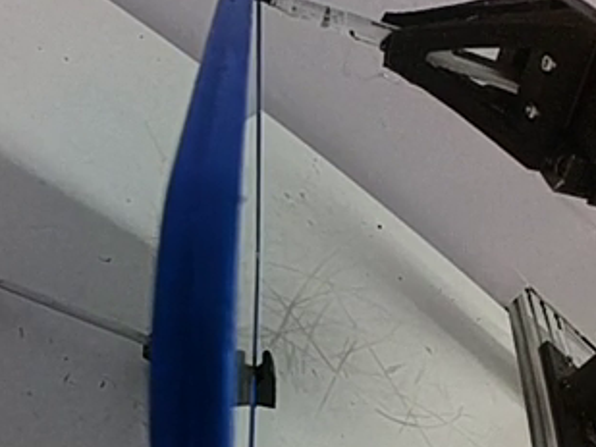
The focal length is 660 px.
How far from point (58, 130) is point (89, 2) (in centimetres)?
29.6

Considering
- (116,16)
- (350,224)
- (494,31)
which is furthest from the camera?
(116,16)

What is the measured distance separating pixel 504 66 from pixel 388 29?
5.2 centimetres

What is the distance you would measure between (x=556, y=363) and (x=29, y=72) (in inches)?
22.94

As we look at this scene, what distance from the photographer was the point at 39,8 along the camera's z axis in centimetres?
57.3

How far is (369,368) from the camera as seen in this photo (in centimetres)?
45.0

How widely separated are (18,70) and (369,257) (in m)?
0.34

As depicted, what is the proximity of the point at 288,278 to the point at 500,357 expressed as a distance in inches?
10.69

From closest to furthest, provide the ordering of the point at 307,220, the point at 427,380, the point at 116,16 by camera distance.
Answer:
the point at 427,380 < the point at 307,220 < the point at 116,16

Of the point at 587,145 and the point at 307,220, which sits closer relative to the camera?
the point at 587,145

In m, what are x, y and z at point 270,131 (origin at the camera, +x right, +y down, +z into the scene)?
(-0.028, -0.096, 0.687)

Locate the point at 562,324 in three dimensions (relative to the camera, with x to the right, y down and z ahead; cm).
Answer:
(33.0, 12.0, 76.7)

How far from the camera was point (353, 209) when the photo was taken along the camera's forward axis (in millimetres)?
667

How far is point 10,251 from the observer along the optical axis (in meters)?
0.32

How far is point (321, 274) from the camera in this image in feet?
1.68

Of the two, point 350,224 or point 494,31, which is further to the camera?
point 350,224

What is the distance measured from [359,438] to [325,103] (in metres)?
0.45

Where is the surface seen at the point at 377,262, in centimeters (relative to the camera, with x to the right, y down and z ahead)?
(7.2, 3.6, 59.7)

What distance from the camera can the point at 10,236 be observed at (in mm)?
324

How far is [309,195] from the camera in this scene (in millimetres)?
617

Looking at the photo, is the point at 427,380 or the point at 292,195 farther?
the point at 292,195

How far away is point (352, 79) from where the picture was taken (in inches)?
28.73

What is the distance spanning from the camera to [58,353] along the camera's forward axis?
286 mm
